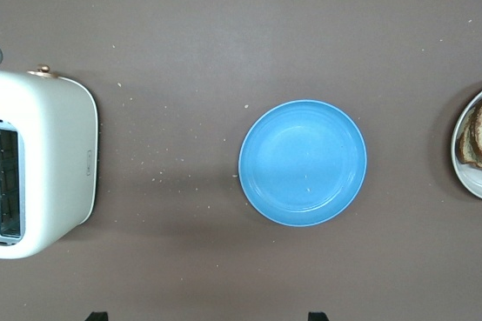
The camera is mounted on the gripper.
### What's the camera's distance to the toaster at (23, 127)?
Roughly 36.9 cm.

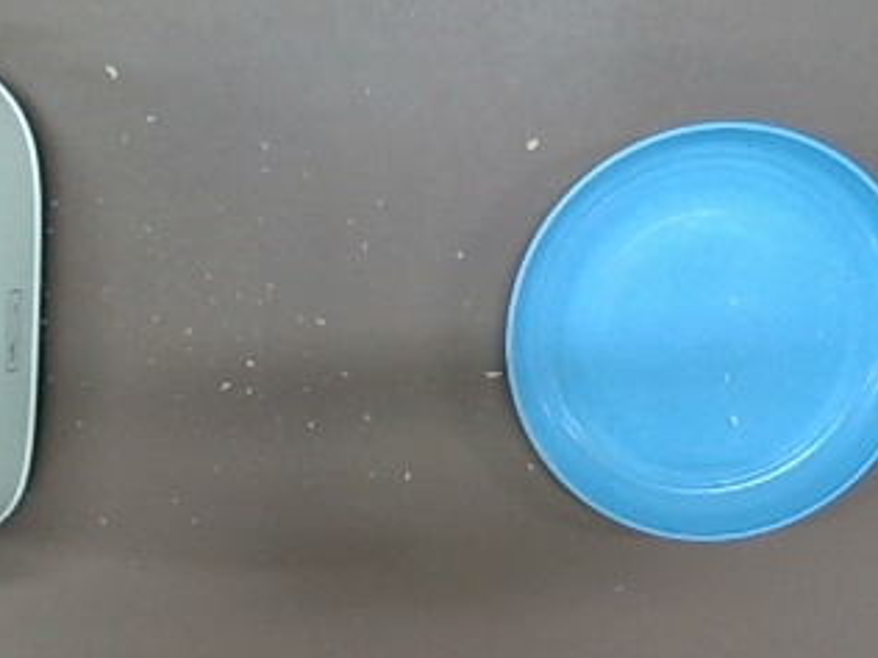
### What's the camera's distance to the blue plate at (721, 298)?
Roughly 52.1 cm.

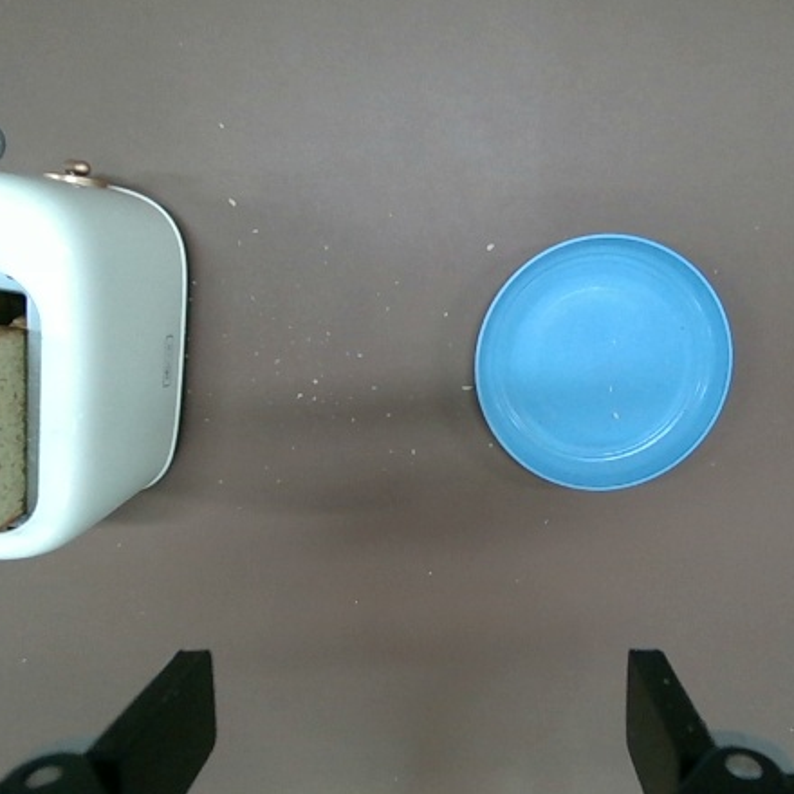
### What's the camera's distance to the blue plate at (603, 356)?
Roughly 55.5 cm.

